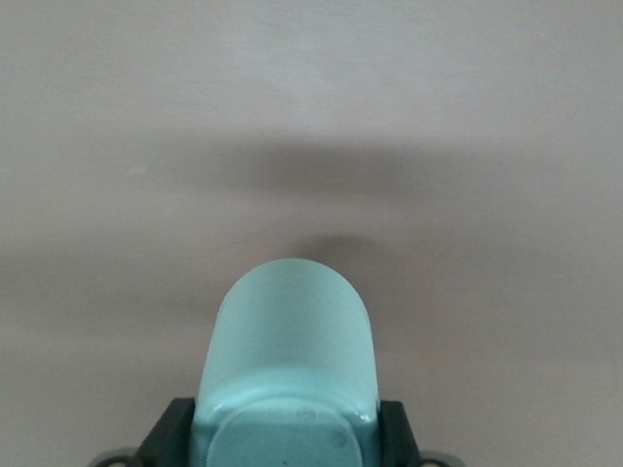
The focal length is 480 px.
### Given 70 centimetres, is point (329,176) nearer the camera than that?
yes

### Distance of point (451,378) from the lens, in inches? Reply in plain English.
Looking through the camera, point (451,378) is about 13 inches away.

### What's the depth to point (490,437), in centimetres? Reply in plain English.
Point (490,437) has a depth from the camera of 35 centimetres.

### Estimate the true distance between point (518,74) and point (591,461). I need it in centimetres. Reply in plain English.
The 3D distance between point (518,74) and point (591,461) comes to 29 centimetres.

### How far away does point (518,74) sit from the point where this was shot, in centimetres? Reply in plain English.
In camera coordinates, point (518,74) has a depth of 28 centimetres.

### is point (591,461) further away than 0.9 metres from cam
no

